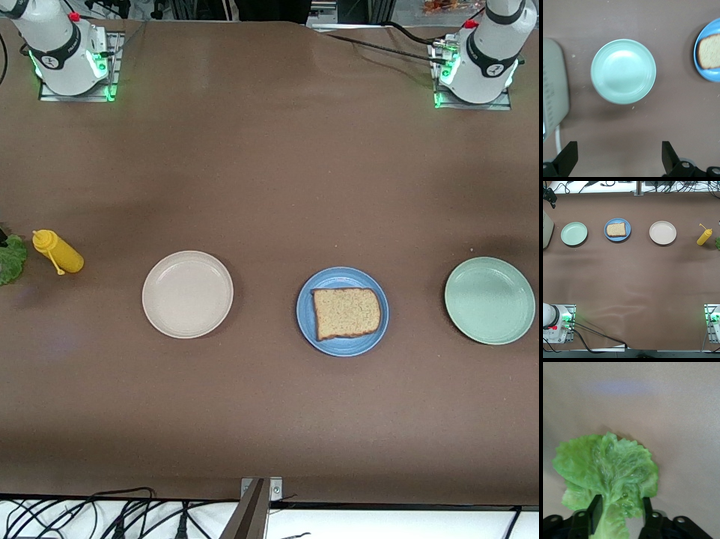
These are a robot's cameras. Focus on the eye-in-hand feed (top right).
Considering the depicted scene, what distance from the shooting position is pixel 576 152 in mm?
148

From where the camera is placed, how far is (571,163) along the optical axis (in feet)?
0.435

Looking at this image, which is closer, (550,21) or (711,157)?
(550,21)

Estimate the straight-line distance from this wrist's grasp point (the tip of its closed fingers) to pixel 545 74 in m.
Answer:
0.243

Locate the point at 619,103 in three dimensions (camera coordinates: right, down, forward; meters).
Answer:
(-0.040, 0.051, 0.487)

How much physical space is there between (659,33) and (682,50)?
9.4cm

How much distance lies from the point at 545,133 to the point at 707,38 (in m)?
0.514

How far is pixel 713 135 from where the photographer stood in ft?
1.835

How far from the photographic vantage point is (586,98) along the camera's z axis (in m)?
0.470

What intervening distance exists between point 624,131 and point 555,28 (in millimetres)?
397

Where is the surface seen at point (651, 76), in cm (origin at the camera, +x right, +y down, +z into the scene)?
(6.4, -3.7, 45.9)

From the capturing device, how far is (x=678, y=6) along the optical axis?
17.19 inches

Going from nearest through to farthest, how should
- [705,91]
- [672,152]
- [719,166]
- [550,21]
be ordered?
[672,152]
[550,21]
[705,91]
[719,166]

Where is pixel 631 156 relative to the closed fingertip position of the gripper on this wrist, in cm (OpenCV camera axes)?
(1.2, 19.6, 37.7)

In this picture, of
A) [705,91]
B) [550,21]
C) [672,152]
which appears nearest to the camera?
[672,152]

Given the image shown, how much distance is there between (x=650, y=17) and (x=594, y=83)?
0.862 feet

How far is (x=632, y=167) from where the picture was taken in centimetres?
55.3

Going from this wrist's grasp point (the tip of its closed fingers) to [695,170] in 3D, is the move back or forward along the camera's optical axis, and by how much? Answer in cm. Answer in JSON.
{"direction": "back", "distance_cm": 6.4}

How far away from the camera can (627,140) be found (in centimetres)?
52.3

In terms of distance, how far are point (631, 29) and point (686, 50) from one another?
0.638ft

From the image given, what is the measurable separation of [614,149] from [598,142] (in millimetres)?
67

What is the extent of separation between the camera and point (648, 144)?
1.759ft

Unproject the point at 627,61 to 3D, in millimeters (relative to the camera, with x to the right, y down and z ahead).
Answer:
(-11, -84, 451)

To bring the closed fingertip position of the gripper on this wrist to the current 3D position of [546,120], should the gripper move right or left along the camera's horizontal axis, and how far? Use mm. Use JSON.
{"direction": "left", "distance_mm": 169}

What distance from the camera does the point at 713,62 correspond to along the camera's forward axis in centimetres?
46.7

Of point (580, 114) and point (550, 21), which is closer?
point (550, 21)

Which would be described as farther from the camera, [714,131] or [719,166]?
[719,166]
